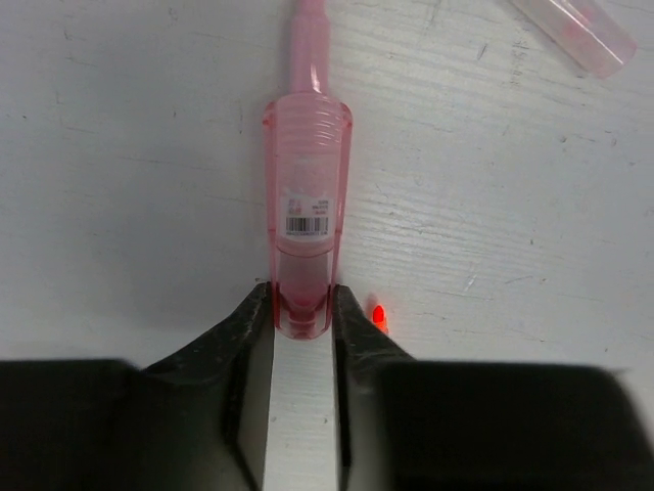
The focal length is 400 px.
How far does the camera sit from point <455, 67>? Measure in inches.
4.9
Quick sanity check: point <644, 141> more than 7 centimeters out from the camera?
Yes.
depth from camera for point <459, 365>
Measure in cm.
3.4
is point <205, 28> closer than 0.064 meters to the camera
No.
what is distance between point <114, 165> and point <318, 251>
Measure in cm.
7.1
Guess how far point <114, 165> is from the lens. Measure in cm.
12.7
